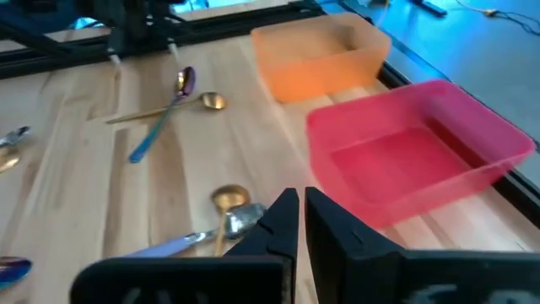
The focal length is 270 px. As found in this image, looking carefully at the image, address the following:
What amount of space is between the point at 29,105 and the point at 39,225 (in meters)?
0.253

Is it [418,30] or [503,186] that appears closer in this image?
[503,186]

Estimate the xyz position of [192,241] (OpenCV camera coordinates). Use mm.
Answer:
(-79, 85, 264)

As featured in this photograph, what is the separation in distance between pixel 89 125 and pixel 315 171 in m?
0.332

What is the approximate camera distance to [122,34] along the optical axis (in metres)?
0.515

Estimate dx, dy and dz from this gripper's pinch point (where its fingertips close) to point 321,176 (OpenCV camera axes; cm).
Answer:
(3.9, 0.7, 18.5)

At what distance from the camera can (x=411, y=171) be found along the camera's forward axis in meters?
0.315

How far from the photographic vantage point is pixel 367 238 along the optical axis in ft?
0.213

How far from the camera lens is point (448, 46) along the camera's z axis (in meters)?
2.213

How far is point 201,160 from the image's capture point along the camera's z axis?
34.2cm

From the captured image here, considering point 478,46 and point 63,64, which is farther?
point 478,46

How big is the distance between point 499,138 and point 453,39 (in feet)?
8.427

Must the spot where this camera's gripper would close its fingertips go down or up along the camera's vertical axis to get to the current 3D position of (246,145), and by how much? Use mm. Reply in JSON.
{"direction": "up", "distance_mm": 27}

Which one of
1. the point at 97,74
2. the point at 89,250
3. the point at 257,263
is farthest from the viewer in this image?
the point at 97,74

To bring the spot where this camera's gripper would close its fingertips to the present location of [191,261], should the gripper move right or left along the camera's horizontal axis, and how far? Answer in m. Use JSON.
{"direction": "left", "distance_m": 0.021}

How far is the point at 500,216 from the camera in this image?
0.893 ft

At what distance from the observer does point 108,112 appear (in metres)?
0.415

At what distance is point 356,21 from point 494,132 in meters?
0.292

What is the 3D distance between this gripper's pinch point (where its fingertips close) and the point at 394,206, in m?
0.160

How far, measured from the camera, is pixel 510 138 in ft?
0.842

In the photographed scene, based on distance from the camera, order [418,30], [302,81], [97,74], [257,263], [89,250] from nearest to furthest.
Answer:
[257,263]
[89,250]
[302,81]
[97,74]
[418,30]

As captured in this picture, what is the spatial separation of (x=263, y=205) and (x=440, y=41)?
2606 mm

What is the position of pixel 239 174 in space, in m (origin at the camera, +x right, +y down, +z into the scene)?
(-0.042, 0.026, 0.324)

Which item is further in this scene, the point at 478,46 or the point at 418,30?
the point at 418,30

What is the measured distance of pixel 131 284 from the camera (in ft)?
0.116

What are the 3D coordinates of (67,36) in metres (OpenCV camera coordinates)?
(-0.448, -0.250, 0.585)

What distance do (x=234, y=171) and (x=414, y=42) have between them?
8.143 ft
